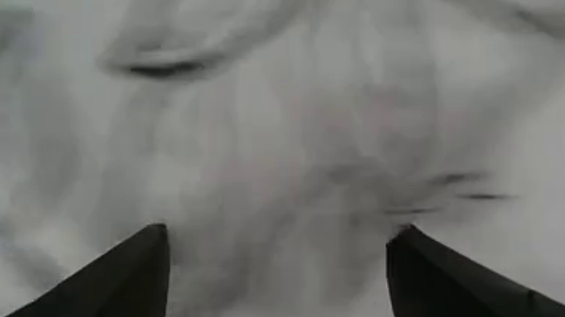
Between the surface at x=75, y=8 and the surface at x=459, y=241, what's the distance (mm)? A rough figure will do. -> 119
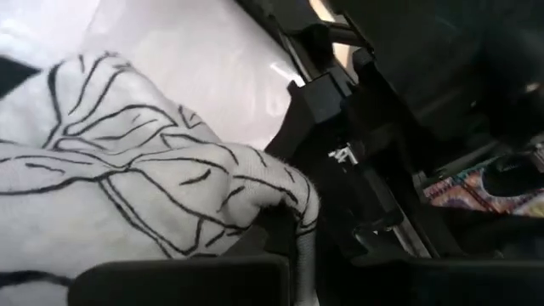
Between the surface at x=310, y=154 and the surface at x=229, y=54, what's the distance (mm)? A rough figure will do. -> 242
